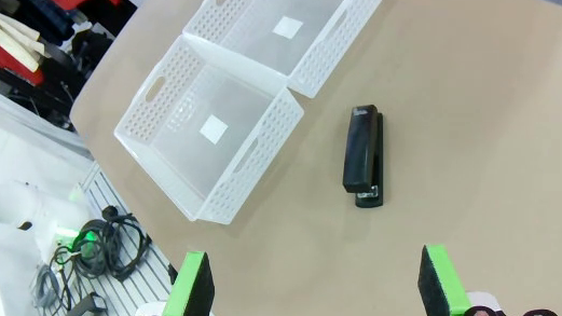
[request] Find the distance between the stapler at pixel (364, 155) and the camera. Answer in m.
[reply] The estimated depth of the stapler at pixel (364, 155) from the camera is 0.421 m.
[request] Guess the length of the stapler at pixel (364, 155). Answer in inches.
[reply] The estimated length of the stapler at pixel (364, 155) is 4.7 in.
